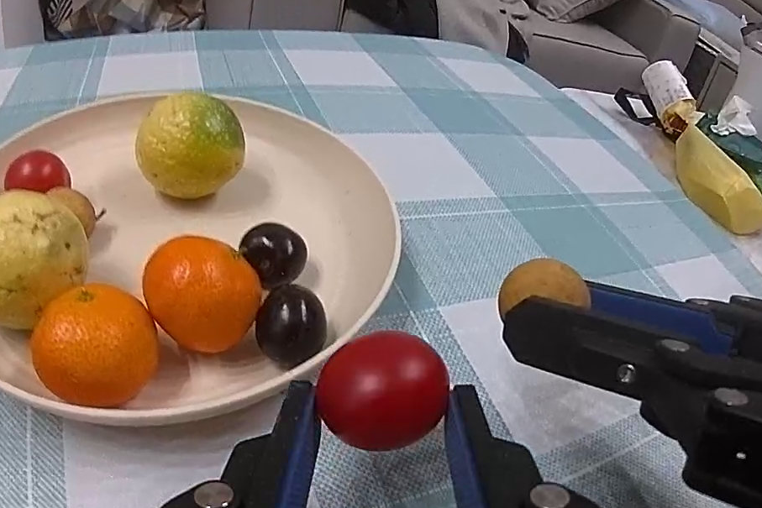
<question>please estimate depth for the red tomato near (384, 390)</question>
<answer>Approx. 0.109 m</answer>
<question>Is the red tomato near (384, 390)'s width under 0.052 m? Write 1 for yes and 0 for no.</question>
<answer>1</answer>
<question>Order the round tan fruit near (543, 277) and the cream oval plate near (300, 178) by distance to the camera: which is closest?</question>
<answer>The round tan fruit</answer>
